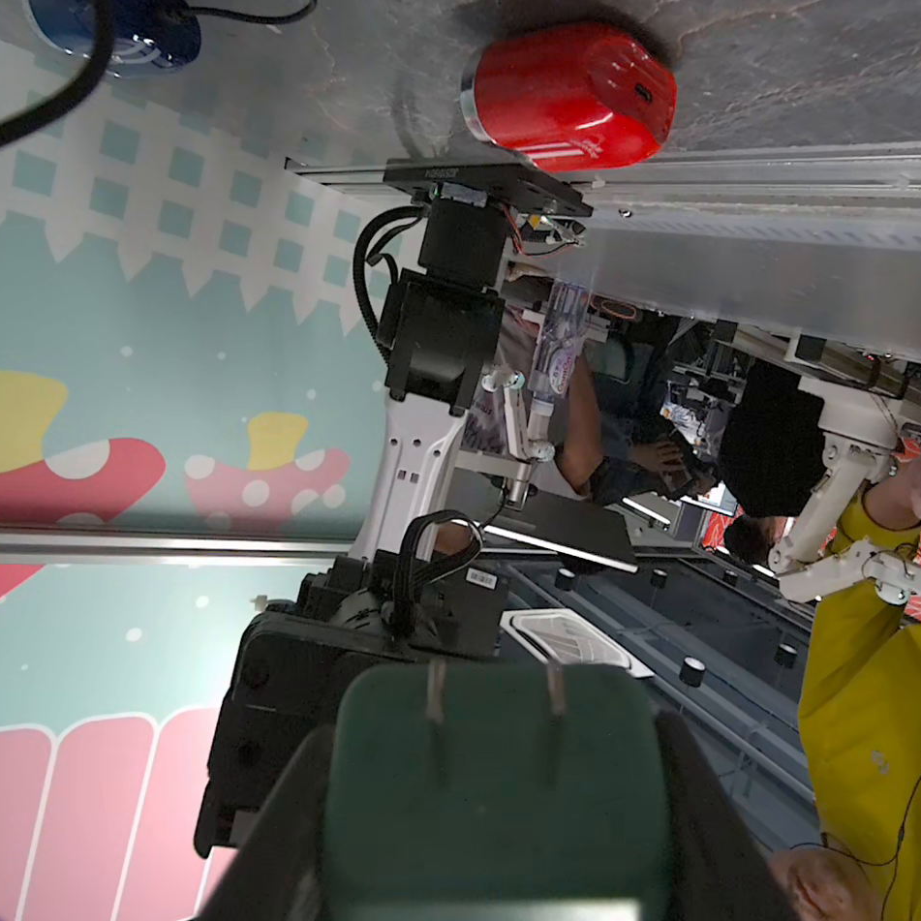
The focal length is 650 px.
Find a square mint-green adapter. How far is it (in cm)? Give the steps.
Pixel: (498, 806)
Edges: (323, 835), (670, 835)
Size in the image = 670 - 323 = 347 px
True size ~ 4.0 cm
Distance = focal length * true size / size in the image = 650 * 4.0 / 347 = 7.5 cm
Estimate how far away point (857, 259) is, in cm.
38.4
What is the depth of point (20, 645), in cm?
68.7
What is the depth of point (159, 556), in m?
0.724
